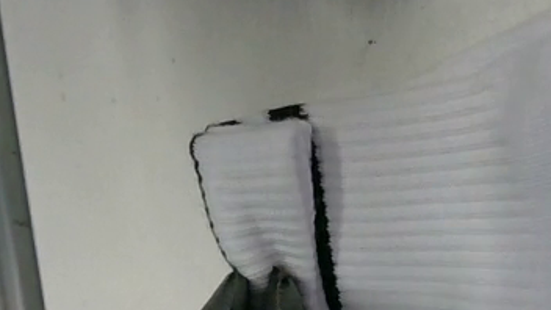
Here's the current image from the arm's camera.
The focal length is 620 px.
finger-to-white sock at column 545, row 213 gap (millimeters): 66
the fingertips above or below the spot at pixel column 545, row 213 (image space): below
